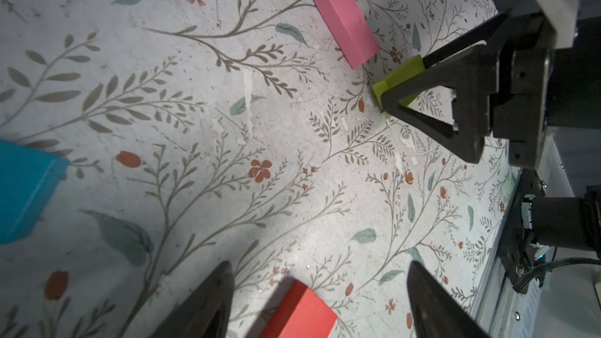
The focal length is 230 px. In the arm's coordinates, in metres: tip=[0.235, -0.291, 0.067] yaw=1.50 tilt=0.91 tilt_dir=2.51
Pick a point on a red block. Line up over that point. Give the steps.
Red block: at (296, 319)
Spot straight below the gripper: (270, 253)
Gap right in the image: about 0.011 m
Gap up in the image: about -0.030 m
Image right, in the arm's axes = (cos(yaw), sin(yaw)) = (cos(1.50), sin(1.50)) = (0.071, 0.997)
Image up, in the arm's axes = (-sin(yaw), cos(yaw)) = (-0.997, 0.071)
Move = gap right * image right + gap up * image up = 0.011 * (0.071, 0.997) + (-0.030) * (-0.997, 0.071) = (0.031, 0.009) m
New position = tip + move = (0.235, -0.291) + (0.031, 0.009) = (0.266, -0.282) m
Distance to move = sqrt(0.031^2 + 0.009^2) = 0.032 m
Lined up to begin with (within 0.02 m)? 0.032 >= 0.02, so no
